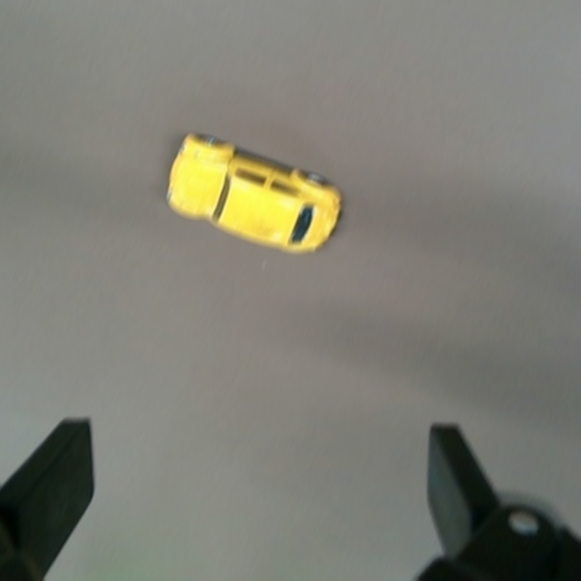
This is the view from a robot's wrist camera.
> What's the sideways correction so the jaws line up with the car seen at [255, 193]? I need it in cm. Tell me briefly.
From here, 1.5 cm left.
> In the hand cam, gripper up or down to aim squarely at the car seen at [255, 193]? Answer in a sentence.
Move up in the image.
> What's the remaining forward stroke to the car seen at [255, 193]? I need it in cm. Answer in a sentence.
It's 18.5 cm.
